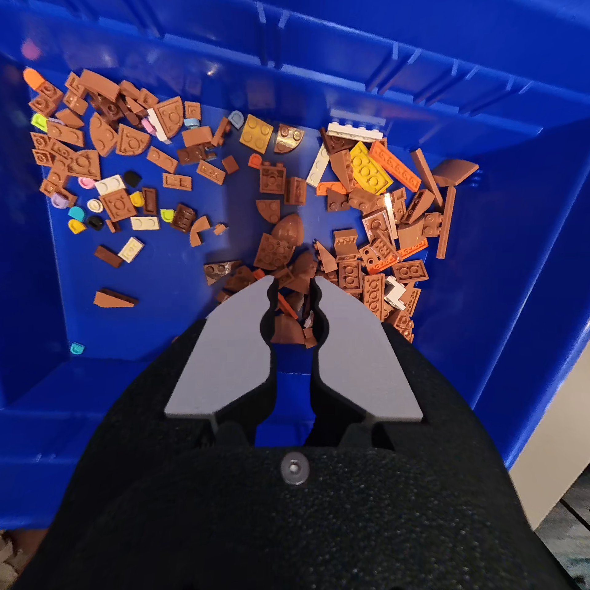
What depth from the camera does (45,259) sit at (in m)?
0.159

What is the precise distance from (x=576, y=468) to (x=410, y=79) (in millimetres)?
473

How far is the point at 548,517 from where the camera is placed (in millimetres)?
1889

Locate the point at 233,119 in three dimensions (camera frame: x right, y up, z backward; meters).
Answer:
(-0.037, 0.105, -0.148)

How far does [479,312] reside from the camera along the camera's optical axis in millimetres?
148

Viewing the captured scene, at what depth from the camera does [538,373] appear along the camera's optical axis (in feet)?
0.384

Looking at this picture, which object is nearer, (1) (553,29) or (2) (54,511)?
(1) (553,29)

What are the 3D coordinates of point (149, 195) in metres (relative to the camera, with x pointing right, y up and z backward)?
(-0.092, 0.063, -0.157)

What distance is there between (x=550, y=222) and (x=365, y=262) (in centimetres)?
9.4

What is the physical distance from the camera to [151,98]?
139 mm

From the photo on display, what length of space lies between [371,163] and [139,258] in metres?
0.166

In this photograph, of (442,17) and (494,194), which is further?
(494,194)

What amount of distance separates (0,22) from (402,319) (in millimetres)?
257

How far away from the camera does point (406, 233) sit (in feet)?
0.568

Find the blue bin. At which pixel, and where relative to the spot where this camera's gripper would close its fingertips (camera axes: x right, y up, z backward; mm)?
[319,63], offset (10, 85, 44)

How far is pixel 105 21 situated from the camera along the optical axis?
94mm

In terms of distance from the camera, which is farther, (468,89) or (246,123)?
(246,123)

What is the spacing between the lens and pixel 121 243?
0.546 ft
